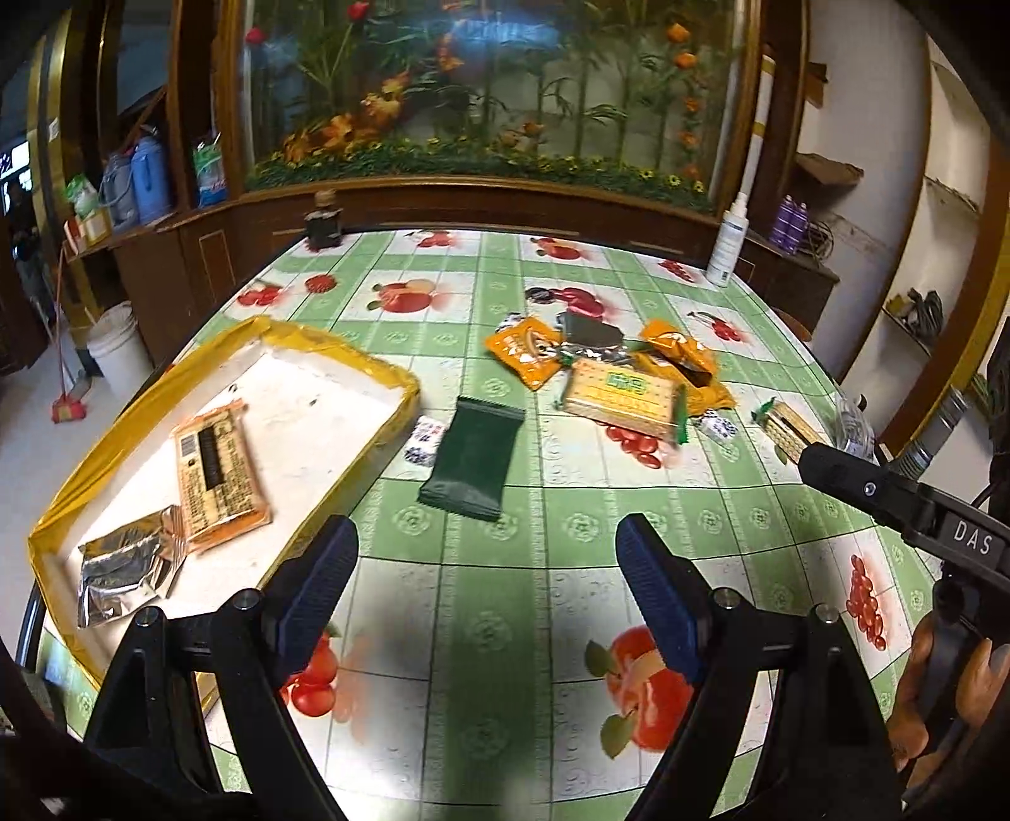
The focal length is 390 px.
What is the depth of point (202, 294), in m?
1.146
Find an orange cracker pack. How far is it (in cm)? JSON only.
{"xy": [218, 474], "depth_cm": 21.0}
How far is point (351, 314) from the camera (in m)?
0.397
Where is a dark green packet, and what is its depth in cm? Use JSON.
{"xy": [473, 458], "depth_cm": 25.6}
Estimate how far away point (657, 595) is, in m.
0.081
